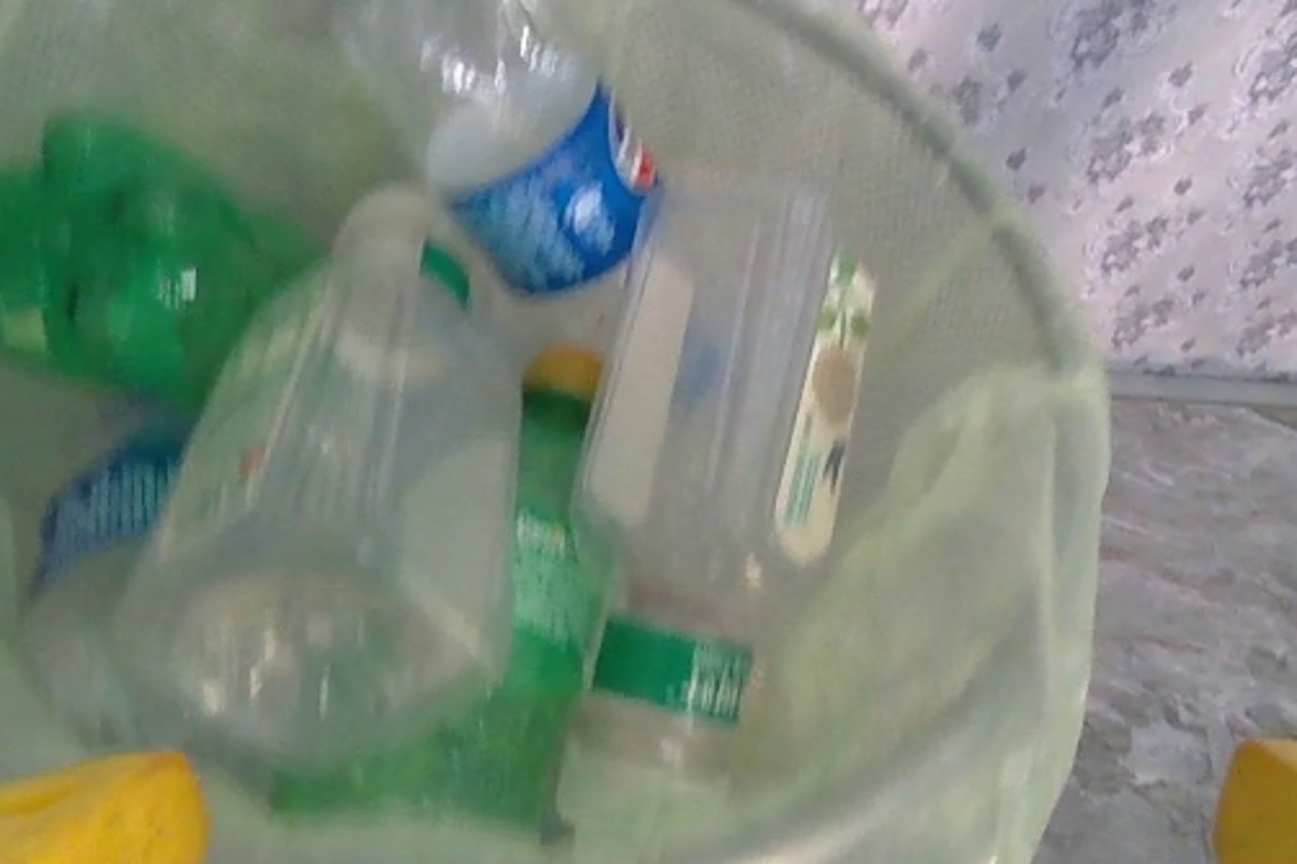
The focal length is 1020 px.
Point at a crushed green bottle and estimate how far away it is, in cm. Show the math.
Position in the image: (99, 269)
Edge pixels: (38, 362), (176, 150)
Size in pixels = √((176 - 38)² + (362 - 150)²) = 253 px
Actual size ≈ 5.8 cm
Depth = focal length × actual size / size in pixels = 1020 × 5.8 / 253 = 23.4 cm
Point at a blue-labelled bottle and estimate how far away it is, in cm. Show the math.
Position in the image: (537, 192)
Edge pixels: (436, 194), (612, 98)
Size in pixels = √((612 - 436)² + (194 - 98)²) = 200 px
Actual size ≈ 5.5 cm
Depth = focal length × actual size / size in pixels = 1020 × 5.5 / 200 = 28.1 cm
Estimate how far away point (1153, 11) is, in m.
0.471
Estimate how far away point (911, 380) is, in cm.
25.0
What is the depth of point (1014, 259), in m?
0.246
